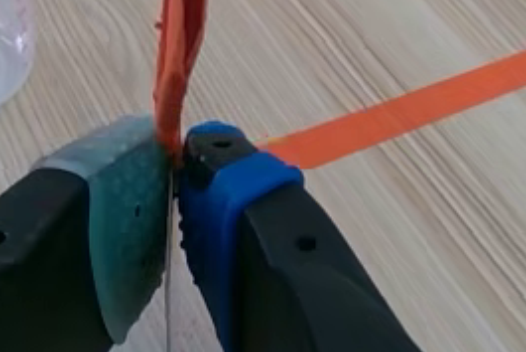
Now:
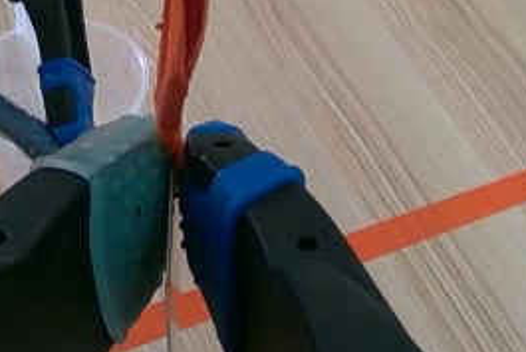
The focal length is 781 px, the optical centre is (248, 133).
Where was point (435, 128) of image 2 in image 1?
[405, 10]
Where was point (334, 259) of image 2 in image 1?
on the gripper
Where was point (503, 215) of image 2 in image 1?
[496, 103]
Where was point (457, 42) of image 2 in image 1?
out of view
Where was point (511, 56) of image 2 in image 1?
out of view
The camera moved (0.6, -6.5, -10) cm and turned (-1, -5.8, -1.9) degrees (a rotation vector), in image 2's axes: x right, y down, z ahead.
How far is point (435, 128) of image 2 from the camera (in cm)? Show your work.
In image 1: (405, 10)
Lens distortion: small
With the camera's turn undone = (405, 10) rotated by (1, 5.8, 1.9) degrees = (494, -1)
Shift in y = -1 - 128 = -129 px
Pixels from centre = -1 - 133 = -134 px
Depth = (focal length * move down - pixels from centre * move ahead) / shift = (781 * (-6.5) - (-134) * (-10)) / (-129) = (-5076.5 - 1340) / (-129) = -6416.5 / (-129) = 49.7 cm
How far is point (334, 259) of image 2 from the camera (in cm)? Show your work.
In image 1: it moves with the camera, so can't triangulate
Depth by eye: about 8.8 cm
